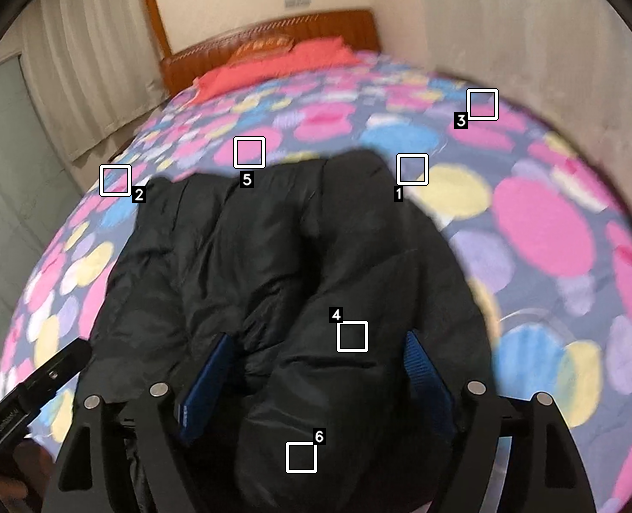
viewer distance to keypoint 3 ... 48.7 cm
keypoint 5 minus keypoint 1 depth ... 13.2 cm
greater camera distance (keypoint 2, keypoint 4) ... keypoint 2
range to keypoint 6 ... 6.9 cm
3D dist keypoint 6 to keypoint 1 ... 35.4 cm
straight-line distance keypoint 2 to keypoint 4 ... 89.8 cm
